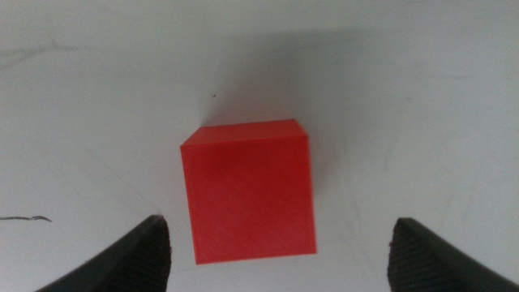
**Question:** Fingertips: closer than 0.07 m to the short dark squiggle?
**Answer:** nope

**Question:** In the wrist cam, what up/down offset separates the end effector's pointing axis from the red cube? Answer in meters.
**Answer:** up by 0.007

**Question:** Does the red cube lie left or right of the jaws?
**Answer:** left

